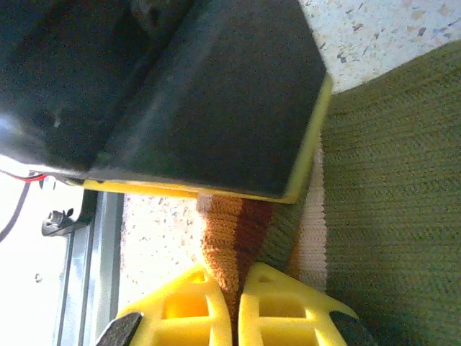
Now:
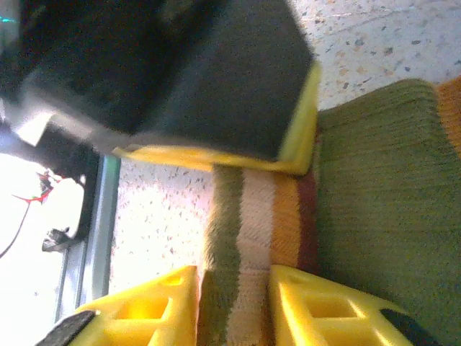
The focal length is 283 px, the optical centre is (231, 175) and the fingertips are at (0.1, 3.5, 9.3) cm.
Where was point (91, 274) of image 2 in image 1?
[99, 263]
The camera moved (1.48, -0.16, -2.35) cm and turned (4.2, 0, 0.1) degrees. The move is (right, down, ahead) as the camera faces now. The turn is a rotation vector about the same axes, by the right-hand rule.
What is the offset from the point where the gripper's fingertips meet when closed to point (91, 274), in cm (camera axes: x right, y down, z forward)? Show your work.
Same point in image 1: (99, 263)
Lens distortion: small, but the shift is too small to rely on once the turn is undone
Depth ≈ 19.9 cm
Right of the camera = (x − centre x) × depth / focal length = (91 − 231) × 19.9 / 283 = -9.8 cm
Down from the camera = (y − centre y) × depth / focal length = (274 − 175) × 19.9 / 283 = 7.0 cm
From the fingertips = (right, down, depth) − fingertips = (-9.8, 7.0, 19.9) − (0.1, 3.5, 9.3) = (-9.9, 3.5, 10.6) cm
Between the fingers? no
